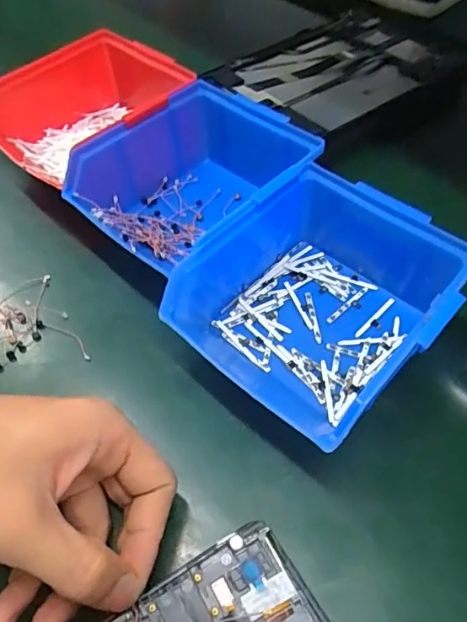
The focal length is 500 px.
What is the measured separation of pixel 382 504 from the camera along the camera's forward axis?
249 mm

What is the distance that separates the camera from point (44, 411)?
8.16 inches

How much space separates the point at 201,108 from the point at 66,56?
0.124 m

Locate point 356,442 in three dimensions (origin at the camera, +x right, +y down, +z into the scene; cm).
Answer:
(6.6, 7.1, 27.0)

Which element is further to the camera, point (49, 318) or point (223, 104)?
point (223, 104)

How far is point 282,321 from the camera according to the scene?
31.8 cm

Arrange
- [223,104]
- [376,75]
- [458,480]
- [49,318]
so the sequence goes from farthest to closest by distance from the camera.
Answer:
1. [376,75]
2. [223,104]
3. [49,318]
4. [458,480]

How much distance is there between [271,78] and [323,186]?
221 millimetres

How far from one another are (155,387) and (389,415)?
0.135m

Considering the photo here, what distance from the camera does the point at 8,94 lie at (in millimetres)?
393

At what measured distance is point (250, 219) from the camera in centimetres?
29.1

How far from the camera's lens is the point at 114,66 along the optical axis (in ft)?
1.377

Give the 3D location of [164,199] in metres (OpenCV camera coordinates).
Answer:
(-0.053, -0.086, 0.386)

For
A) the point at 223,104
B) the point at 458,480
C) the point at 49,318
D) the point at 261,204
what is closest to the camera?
the point at 458,480

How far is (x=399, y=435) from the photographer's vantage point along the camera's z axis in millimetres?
274

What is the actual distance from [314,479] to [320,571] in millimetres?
43

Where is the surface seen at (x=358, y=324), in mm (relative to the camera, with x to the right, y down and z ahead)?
(79, 9, 313)

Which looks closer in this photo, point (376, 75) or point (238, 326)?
point (238, 326)

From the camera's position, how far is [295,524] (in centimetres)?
24.8

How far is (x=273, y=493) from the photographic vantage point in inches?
10.14

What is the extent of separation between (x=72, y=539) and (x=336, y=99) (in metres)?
0.411

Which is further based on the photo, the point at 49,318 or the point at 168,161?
the point at 168,161

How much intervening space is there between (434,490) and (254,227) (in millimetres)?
190
